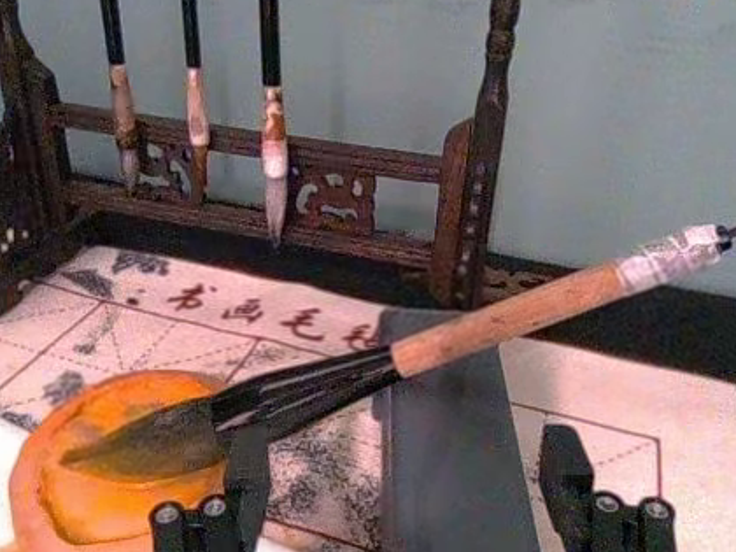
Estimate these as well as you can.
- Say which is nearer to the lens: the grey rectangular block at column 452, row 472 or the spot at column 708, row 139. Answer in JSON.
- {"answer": "grey rectangular block at column 452, row 472"}
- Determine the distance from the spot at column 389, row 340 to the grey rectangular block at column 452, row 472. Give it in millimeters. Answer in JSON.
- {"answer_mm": 70}
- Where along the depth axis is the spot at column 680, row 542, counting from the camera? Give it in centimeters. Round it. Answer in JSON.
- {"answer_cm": 27}
